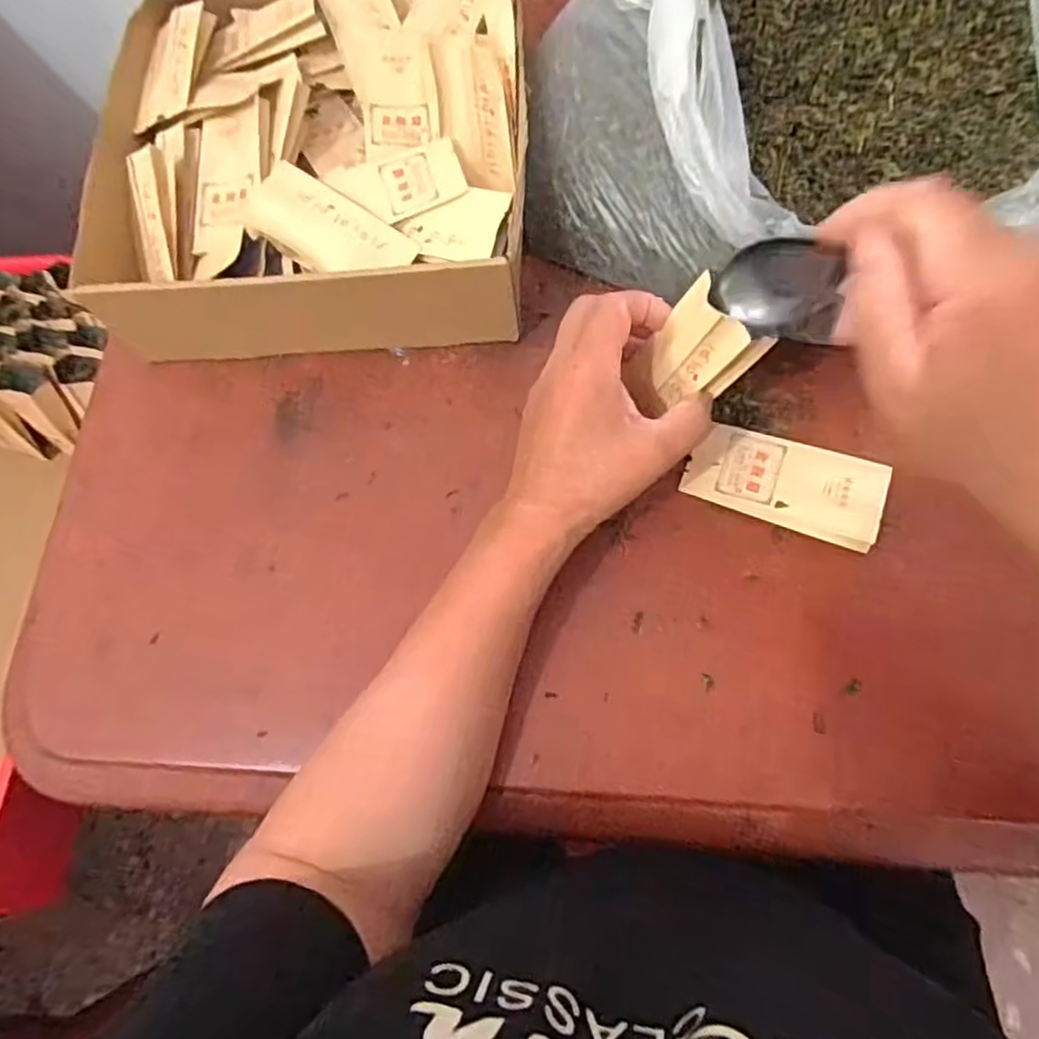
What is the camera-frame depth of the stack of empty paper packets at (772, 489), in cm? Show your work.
Edge pixels: (692, 452), (883, 515)
True size parallel to the image plane ≈ 11.9 cm
Size in the image = √((883 − 692)² + (515 − 452)²) = 201 px
Focal length ≈ 700 px
Depth = focal length × true size ÷ size in the image = 700 × 11.9 ÷ 201 = 41.4 cm
